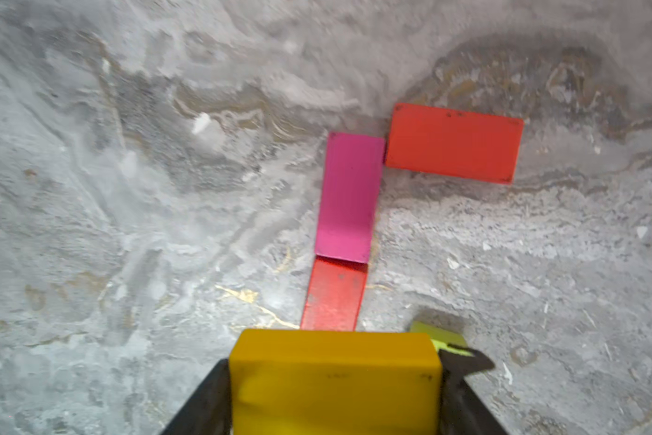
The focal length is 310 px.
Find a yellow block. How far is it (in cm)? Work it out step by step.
Pixel: (329, 393)
Endpoints: (232, 391), (439, 396)
Span in the image = √((439 − 232)² + (396 − 391)²) = 207 px
Actual span ≈ 5.5 cm
Distance from the camera = focal length × actual span ÷ span in the image = 310 × 5.5 ÷ 207 = 8.2 cm
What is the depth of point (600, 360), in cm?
17.1
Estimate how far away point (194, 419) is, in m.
0.071
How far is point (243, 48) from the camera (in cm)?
16.6
